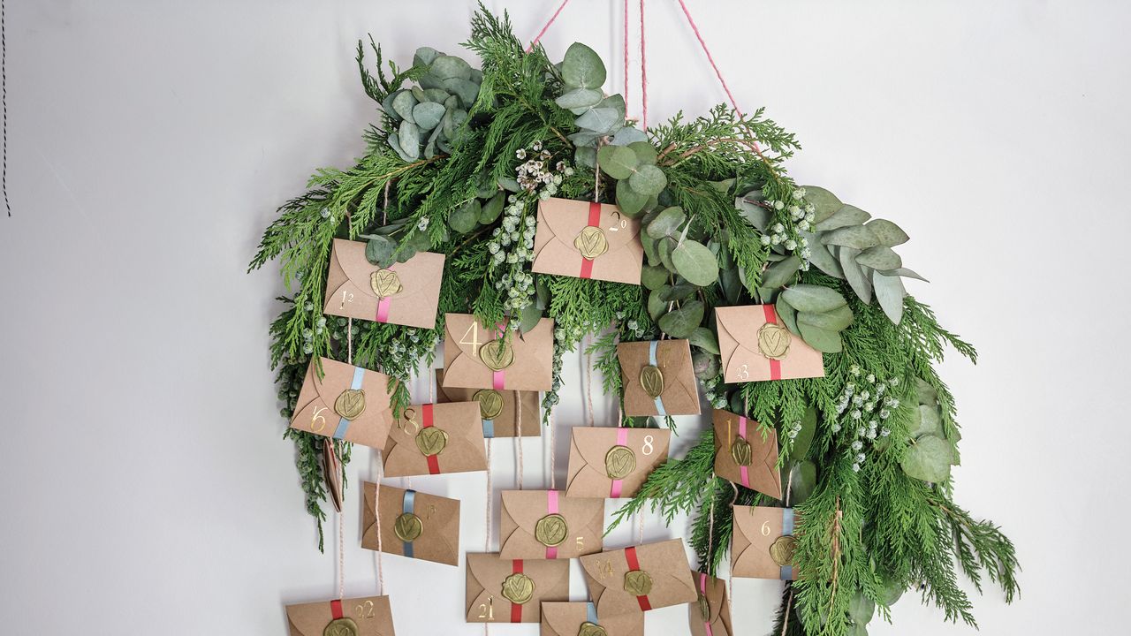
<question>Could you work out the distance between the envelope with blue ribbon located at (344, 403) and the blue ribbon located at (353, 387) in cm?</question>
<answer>They're about 1.6 centimeters apart.</answer>
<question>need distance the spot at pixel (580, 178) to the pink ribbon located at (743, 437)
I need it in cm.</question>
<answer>They're about 26.3 centimeters apart.</answer>
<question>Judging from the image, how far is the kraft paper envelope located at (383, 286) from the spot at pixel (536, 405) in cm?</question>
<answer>approx 19.0 centimeters</answer>
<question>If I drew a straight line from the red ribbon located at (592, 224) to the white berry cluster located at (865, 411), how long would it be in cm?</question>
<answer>I get 27.9 centimeters.</answer>
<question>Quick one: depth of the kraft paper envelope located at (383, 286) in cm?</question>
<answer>The depth is 79.0 centimeters.</answer>
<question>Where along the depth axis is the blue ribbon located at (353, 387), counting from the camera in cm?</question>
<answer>Somewhere near 81.3 centimeters.</answer>
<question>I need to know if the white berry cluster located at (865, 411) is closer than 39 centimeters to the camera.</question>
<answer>No</answer>
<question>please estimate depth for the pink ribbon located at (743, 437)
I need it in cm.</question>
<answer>Maybe 80.9 centimeters.</answer>
